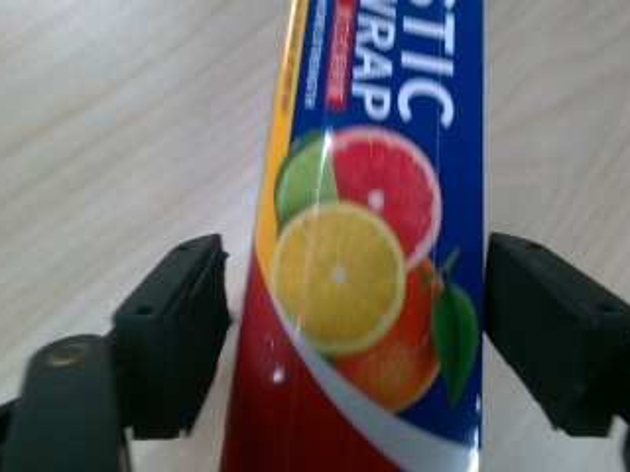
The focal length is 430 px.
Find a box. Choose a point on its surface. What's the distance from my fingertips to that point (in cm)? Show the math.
Where the fingertips would meet: pixel (351, 260), depth: about 11.2 cm
Box: pixel (355, 398), depth: about 7.5 cm
Forward = object depth - fingertip depth = 7.5 - 11.2 = -3.7 cm
Right of the fingertips: about -0.3 cm
Down from the fingertips: about 2.2 cm
Distance = sqrt(forward^2 + right^2 + down^2) = sqrt((-3.7)^2 + (-0.3)^2 + 2.2^2) = 4.3 cm
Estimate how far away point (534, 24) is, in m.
0.18
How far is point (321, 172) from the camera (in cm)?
8.3
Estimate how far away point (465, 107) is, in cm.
9.9
